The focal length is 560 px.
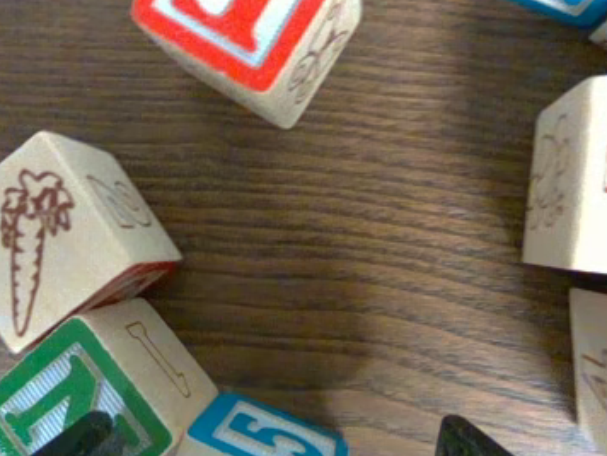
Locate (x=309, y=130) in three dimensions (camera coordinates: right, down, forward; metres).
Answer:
(0.001, -0.022, 0.126)

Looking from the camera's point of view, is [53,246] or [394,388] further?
[394,388]

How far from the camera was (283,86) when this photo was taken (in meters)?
0.10

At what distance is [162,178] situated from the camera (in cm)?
12.9

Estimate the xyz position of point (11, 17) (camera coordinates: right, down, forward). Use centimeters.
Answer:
(-7.3, -5.2, 13.4)

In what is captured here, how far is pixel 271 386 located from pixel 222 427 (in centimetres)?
2.3

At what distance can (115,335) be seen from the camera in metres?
0.10

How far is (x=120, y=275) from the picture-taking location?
9.9 cm

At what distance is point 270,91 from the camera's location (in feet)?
0.31

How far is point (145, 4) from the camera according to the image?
9.8cm

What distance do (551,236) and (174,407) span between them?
7.5cm

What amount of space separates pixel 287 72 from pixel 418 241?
0.157 feet

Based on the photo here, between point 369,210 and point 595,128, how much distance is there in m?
0.05

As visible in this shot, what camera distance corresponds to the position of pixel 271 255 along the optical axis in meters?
0.13

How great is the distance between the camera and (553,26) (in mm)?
120

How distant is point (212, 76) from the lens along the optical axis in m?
0.10

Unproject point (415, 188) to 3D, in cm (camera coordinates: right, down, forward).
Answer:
(2.4, -0.9, 12.3)

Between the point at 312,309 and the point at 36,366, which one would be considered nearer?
the point at 36,366

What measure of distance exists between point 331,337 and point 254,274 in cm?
2.2

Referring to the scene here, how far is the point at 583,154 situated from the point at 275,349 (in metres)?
0.07

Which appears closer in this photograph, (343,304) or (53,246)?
(53,246)
